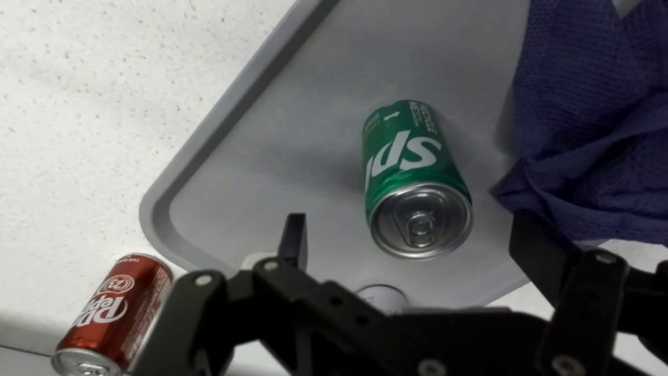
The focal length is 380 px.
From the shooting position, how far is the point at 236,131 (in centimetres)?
29.2

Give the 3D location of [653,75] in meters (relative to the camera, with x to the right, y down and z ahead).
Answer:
(0.193, -0.066, 0.234)

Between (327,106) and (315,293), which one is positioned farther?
(327,106)

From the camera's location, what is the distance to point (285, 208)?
0.332 meters

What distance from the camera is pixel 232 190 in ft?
1.062

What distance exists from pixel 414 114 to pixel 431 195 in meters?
0.074

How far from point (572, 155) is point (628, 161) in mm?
41

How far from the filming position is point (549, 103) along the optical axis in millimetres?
251

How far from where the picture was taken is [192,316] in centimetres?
9.2

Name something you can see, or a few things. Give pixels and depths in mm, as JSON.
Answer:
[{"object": "can", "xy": [404, 152], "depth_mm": 209}, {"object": "tray", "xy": [313, 115], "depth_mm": 282}]

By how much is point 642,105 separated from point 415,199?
16.7 centimetres

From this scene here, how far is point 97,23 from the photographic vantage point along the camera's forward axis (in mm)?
255

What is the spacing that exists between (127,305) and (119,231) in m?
0.073

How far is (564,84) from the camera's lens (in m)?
0.244

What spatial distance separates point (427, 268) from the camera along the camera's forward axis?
0.364 m

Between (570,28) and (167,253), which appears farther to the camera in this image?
(167,253)

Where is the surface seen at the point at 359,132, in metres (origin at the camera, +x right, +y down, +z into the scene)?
(0.016, -0.038, 0.288)

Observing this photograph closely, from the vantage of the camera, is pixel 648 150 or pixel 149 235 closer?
pixel 648 150
